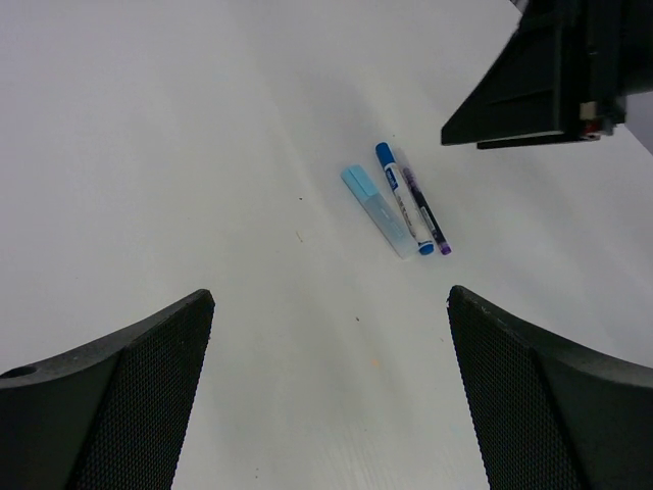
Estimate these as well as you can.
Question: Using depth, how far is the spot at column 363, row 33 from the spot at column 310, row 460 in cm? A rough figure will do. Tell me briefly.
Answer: About 56 centimeters.

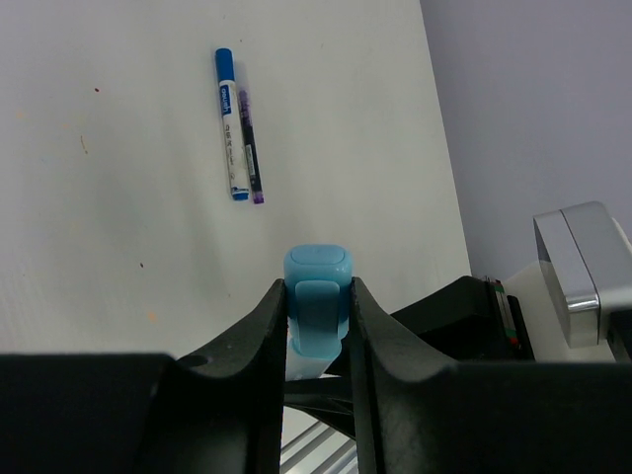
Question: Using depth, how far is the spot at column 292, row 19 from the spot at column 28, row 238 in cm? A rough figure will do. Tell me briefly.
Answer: About 36 centimeters.

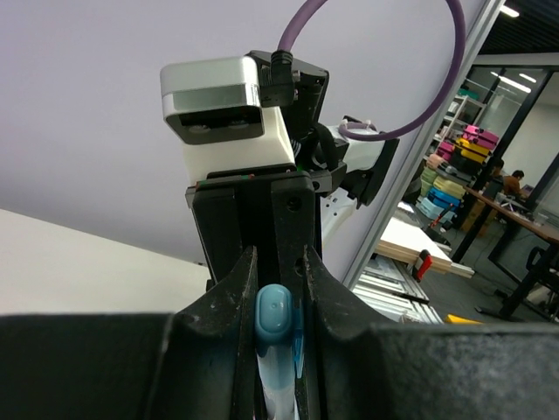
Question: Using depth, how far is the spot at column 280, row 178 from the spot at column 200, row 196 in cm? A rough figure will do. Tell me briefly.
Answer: About 4 centimeters.

